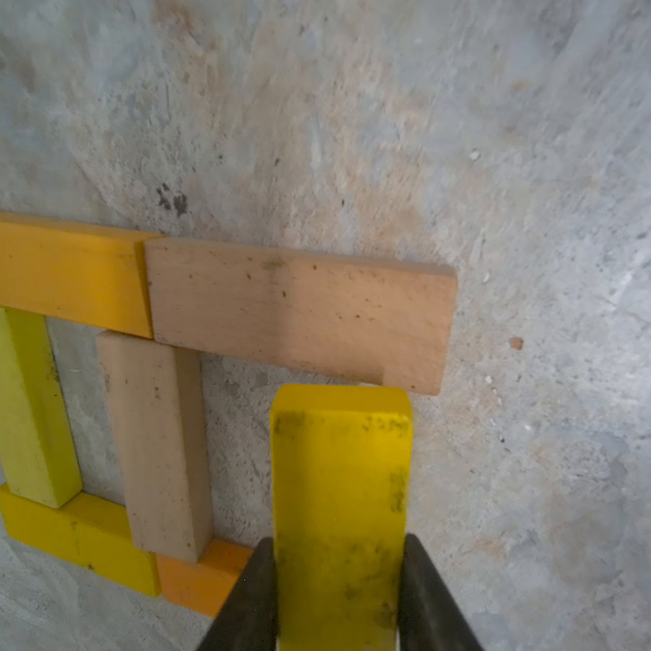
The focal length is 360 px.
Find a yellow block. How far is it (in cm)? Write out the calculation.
Position in the image: (343, 430)
Edges: (274, 518), (404, 518)
Apparent size = 404 − 274 = 130 px
Actual size ≈ 2.7 cm
Distance = focal length × actual size ÷ apparent size = 360 × 2.7 ÷ 130 = 7.5 cm
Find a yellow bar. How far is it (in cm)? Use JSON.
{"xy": [6, 344], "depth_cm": 13.6}
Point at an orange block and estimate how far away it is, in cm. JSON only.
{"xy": [195, 584], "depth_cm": 15.1}
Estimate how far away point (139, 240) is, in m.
0.11
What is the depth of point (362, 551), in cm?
7.8
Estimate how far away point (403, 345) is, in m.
0.09
